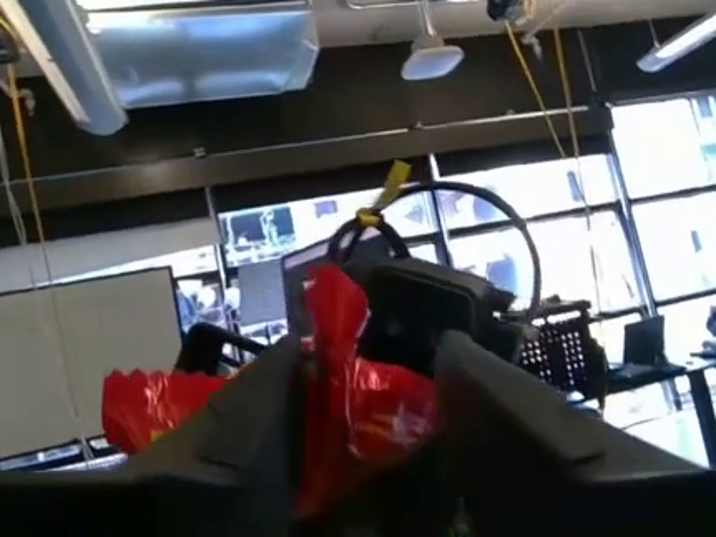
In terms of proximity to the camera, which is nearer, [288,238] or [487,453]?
[487,453]

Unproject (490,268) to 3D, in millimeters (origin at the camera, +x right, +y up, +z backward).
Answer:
(978, 1, -4065)

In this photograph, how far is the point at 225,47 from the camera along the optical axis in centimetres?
288.3

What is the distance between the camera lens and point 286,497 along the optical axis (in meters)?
0.08

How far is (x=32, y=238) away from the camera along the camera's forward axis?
3.20 meters

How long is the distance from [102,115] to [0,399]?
1.64m

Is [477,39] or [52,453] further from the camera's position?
[477,39]

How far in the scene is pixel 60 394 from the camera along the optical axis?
2838mm

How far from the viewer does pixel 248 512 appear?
59mm

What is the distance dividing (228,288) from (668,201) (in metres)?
3.54

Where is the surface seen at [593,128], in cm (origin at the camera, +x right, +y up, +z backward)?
(181.7, 108.0, -426.1)

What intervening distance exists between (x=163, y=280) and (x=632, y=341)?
2.57 metres

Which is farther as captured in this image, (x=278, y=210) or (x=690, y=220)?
(x=690, y=220)

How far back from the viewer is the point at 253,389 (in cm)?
7.8

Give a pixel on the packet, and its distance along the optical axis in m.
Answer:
(348, 401), 0.105 m

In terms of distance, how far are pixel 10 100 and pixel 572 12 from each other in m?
3.92

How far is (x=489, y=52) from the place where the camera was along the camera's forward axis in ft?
13.53

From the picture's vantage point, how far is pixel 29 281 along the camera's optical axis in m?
3.17
